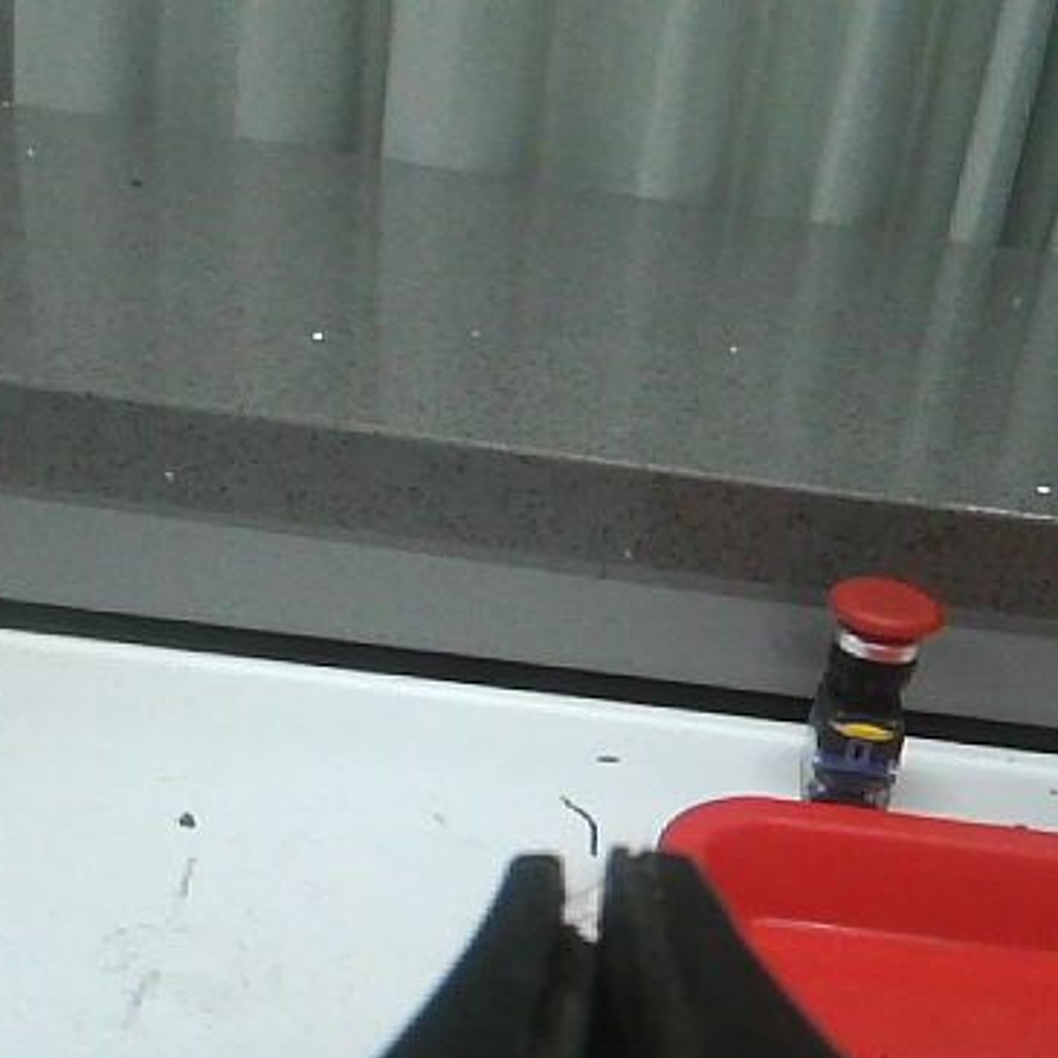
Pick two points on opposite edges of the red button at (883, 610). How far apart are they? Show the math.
Actual size ≈ 3.7 cm
Edges: (833, 610), (940, 610)
Size in pixels = 940 − 833 = 107 px
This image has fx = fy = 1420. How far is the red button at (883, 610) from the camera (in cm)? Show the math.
Distance = focal length × actual size ÷ size in pixels = 1420 × 3.7 ÷ 107 = 49.1 cm
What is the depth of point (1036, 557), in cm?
52.1
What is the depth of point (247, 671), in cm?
53.2
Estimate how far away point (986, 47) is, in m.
1.04
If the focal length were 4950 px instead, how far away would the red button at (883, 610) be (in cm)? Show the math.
Distance = focal length × actual size ÷ size in pixels = 4950 × 3.7 ÷ 107 = 171.2 cm
